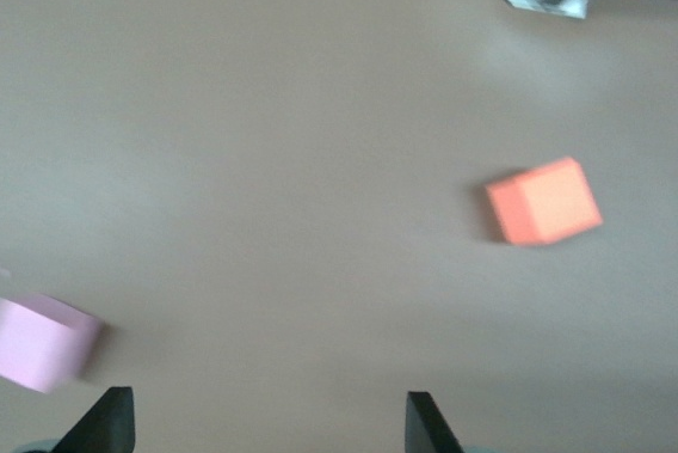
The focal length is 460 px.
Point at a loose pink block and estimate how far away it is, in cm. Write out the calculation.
Location: (34, 341)
Edge pixels: (17, 384), (55, 299)
Span in pixels = sqrt((55 - 17)^2 + (384 - 299)^2) = 93 px
Real span ≈ 8.3 cm
Depth = focal length * real span / span in pixels = 460 * 8.3 / 93 = 41.1 cm
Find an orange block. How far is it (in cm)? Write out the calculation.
Location: (543, 200)
Edge pixels: (531, 169), (556, 242)
Span in pixels = sqrt((556 - 531)^2 + (242 - 169)^2) = 77 px
Real span ≈ 7.1 cm
Depth = focal length * real span / span in pixels = 460 * 7.1 / 77 = 42.4 cm
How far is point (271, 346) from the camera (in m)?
0.467
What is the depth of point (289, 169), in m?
0.474
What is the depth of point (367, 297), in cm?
47.2
